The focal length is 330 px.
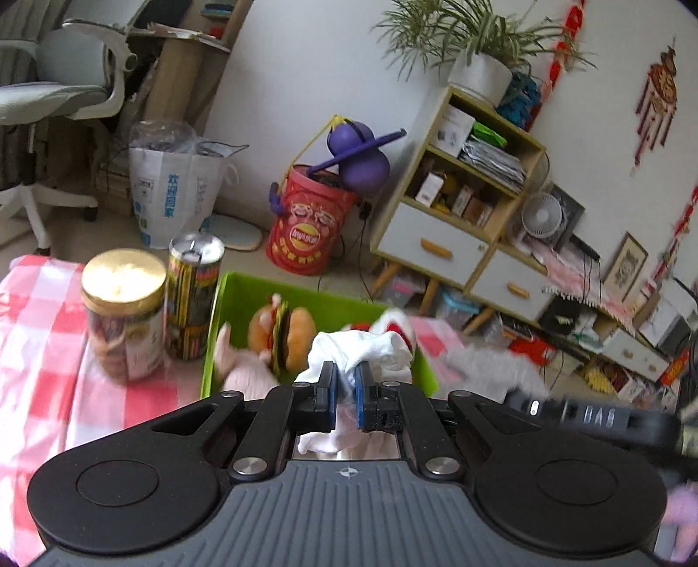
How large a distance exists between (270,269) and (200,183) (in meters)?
0.39

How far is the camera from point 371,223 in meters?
1.16

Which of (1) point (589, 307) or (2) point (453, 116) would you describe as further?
(1) point (589, 307)

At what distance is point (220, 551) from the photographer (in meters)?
0.04

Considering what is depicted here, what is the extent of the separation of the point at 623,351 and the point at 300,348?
1.84 meters

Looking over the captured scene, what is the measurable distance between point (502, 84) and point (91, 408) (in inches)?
48.63

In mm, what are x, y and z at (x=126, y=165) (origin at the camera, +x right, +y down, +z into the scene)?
(-789, -461, 895)

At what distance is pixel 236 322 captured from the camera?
389 millimetres

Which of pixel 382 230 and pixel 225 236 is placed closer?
pixel 382 230

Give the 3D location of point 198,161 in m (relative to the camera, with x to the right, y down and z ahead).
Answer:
(-0.468, -0.415, 0.882)

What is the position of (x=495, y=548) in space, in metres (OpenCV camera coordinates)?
(0.023, 0.040, 0.036)

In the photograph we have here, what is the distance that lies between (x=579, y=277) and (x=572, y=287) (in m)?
0.12

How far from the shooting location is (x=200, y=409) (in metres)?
0.08

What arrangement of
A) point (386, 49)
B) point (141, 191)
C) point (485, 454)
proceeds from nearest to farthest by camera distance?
point (485, 454), point (141, 191), point (386, 49)

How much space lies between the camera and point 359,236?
1247 mm

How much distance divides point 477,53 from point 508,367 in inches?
40.06

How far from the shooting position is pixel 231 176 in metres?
1.07

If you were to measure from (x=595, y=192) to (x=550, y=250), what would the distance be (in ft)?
1.33

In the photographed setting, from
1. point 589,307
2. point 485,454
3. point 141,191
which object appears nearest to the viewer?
point 485,454

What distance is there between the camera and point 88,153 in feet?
3.63

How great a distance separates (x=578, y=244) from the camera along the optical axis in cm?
128.9

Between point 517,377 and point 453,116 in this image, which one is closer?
point 517,377

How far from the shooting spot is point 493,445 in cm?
6.3
